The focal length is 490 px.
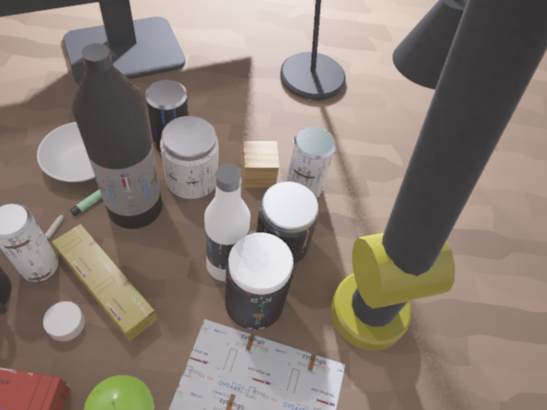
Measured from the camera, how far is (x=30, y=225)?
0.618m

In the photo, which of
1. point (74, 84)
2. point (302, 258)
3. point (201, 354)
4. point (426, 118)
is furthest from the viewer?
point (74, 84)

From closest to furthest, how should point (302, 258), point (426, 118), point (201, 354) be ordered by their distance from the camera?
point (426, 118) < point (201, 354) < point (302, 258)

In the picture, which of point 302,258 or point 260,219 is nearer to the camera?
point 260,219

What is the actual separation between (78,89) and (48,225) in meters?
0.280

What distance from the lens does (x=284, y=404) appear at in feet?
2.124

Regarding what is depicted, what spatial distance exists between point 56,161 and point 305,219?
0.447 metres

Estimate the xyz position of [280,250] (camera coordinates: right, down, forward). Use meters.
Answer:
(0.009, 0.058, 0.619)

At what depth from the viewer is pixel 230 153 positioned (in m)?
0.876

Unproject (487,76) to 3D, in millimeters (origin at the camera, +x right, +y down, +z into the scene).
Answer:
(160, -96, 363)

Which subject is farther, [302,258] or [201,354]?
[302,258]

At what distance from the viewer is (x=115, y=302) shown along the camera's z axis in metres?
0.666

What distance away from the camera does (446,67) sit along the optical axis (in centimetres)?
39.3

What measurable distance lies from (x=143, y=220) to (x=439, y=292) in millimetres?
449

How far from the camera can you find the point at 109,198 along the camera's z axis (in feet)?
2.327

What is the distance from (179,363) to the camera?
26.14 inches

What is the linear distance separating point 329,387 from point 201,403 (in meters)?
0.174

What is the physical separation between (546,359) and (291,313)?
0.383 metres

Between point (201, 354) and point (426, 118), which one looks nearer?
point (426, 118)

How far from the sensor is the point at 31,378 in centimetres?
59.0

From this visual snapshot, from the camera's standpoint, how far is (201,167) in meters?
0.747

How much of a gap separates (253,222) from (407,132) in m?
0.372

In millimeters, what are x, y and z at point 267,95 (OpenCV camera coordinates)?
(-12, -218, 967)
